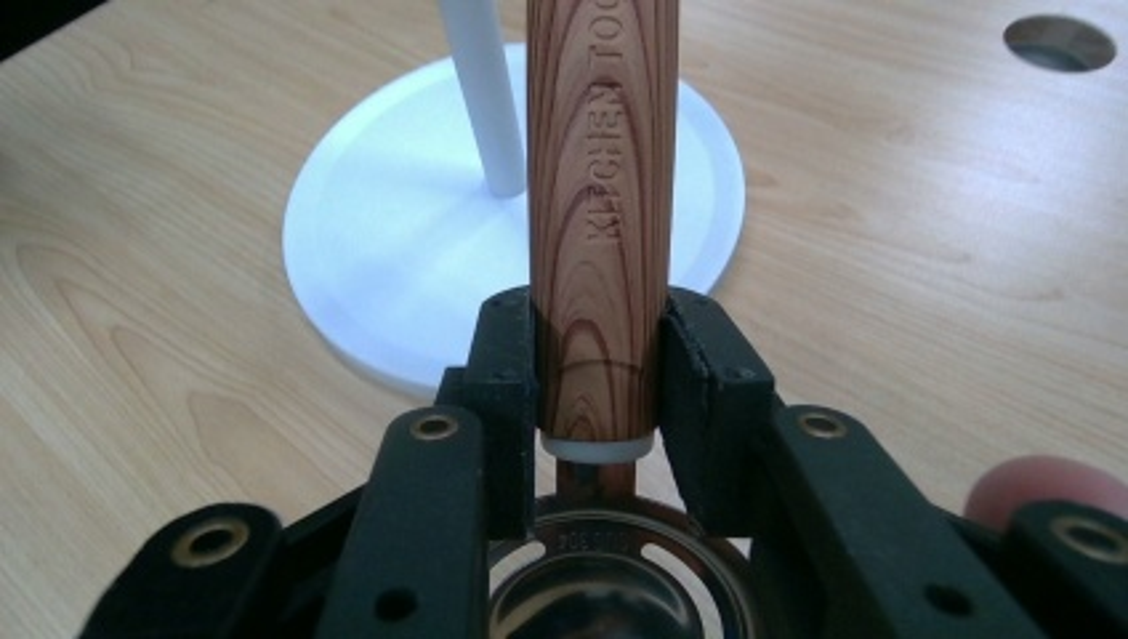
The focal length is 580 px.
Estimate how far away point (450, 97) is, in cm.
30.0
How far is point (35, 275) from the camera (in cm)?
27.5
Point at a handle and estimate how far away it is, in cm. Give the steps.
Pixel: (599, 201)
Opposite edges: (530, 248), (669, 248)
Size in the image = 669 - 530 = 139 px
Actual size ≈ 2.2 cm
Distance from the camera = focal length × actual size / size in the image = 580 × 2.2 / 139 = 9.2 cm
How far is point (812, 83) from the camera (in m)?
0.296
